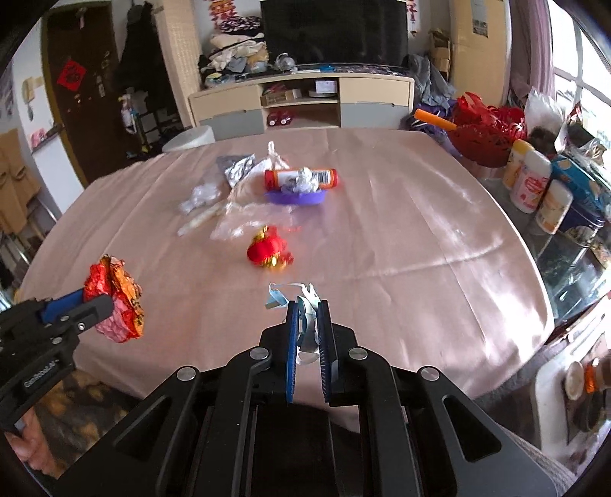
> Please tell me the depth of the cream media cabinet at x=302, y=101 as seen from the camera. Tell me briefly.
Estimated at 131.7 cm.
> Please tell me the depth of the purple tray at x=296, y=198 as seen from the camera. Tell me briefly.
Estimated at 25.0 cm.
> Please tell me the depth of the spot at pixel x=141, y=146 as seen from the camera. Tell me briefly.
Estimated at 169.1 cm.
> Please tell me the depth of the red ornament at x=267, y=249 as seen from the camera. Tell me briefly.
Estimated at 21.8 cm.
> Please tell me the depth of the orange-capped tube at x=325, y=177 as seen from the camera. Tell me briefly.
Estimated at 30.4 cm.
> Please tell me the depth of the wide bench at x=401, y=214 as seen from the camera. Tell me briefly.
Estimated at 27.1 cm.
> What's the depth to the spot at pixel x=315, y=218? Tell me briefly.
27.9 cm or so.
